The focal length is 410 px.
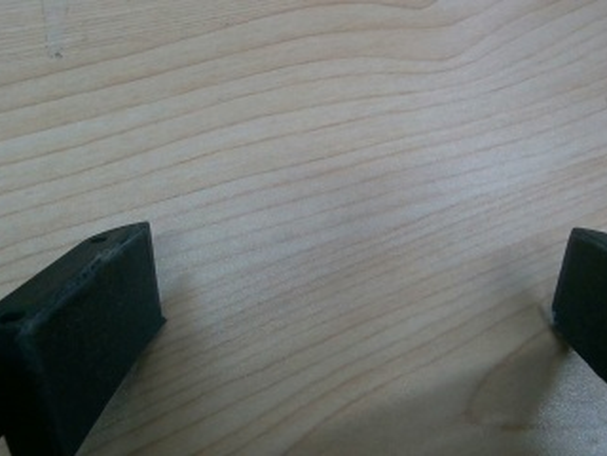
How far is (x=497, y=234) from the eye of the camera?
10.7 cm

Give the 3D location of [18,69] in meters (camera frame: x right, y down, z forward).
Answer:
(-0.092, -0.051, 0.134)

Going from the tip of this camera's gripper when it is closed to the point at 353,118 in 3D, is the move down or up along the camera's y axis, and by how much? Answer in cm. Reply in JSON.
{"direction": "up", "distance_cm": 4.0}

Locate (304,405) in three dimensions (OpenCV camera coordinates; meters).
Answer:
(0.000, 0.039, 0.091)

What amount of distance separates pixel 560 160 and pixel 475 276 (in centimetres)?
4.6

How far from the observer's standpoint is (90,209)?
4.44 inches

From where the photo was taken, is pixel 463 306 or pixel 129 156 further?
pixel 129 156

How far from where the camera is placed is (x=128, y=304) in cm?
7.6

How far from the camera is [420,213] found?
110 millimetres

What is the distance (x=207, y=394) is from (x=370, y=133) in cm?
8.2

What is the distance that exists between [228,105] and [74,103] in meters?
0.05

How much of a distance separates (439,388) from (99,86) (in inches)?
5.13

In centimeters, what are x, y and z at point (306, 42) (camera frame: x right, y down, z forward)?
(0.1, -6.1, 13.7)

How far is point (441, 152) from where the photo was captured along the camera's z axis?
0.386 feet

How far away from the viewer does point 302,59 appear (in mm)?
133

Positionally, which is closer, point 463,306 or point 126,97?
point 463,306

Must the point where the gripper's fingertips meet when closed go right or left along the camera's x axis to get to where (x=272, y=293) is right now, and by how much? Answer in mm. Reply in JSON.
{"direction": "left", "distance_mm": 21}

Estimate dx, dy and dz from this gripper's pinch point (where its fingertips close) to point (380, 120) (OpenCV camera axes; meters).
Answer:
(0.010, -0.040, 0.010)

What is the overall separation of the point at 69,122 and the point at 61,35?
0.04 m

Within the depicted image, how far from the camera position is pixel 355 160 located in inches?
4.61

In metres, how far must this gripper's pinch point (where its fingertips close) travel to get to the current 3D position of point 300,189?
0.02

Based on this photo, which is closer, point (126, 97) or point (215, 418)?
point (215, 418)

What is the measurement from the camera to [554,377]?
9.2 centimetres

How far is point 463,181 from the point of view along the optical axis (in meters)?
0.11
